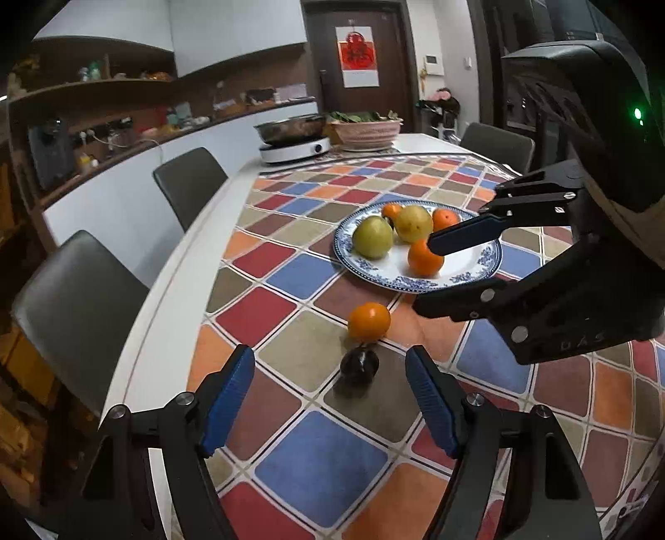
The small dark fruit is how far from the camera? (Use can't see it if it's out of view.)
The distance from the camera to the small dark fruit is 6.7 inches.
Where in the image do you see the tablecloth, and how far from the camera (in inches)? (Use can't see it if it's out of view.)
320,461, 5.5 inches
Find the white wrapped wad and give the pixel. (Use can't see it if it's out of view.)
can't see it
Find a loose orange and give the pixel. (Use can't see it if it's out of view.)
369,321
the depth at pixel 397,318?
From where the picture was taken, pixel 397,318 is about 9.0 inches away.
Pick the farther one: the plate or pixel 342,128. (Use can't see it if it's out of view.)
Of the plate and pixel 342,128, the more distant from the viewpoint is pixel 342,128.
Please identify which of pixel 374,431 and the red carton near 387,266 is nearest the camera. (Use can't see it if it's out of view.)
can't see it
